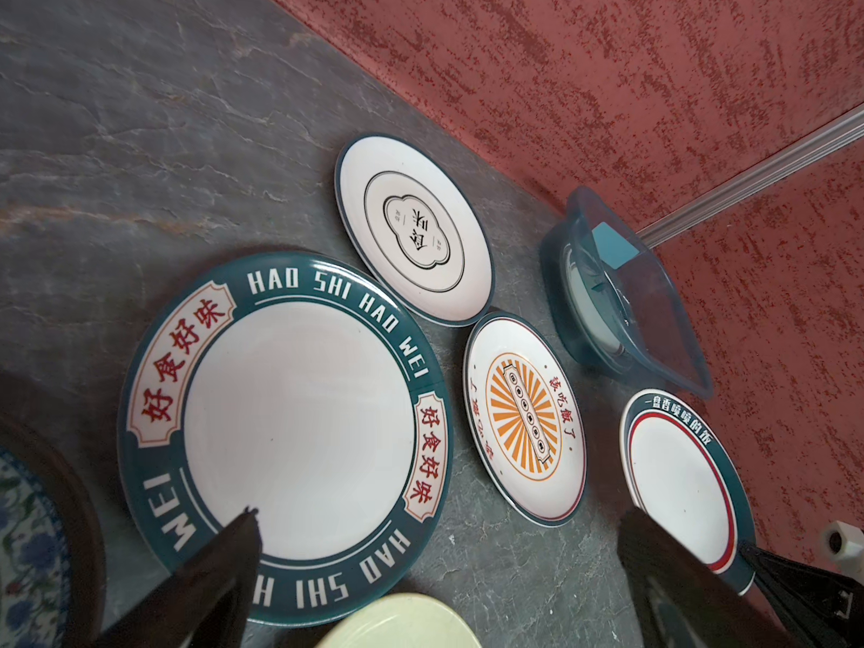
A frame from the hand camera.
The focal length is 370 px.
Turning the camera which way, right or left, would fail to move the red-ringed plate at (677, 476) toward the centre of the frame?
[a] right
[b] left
[b]
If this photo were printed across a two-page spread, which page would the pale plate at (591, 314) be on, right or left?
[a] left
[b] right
[b]
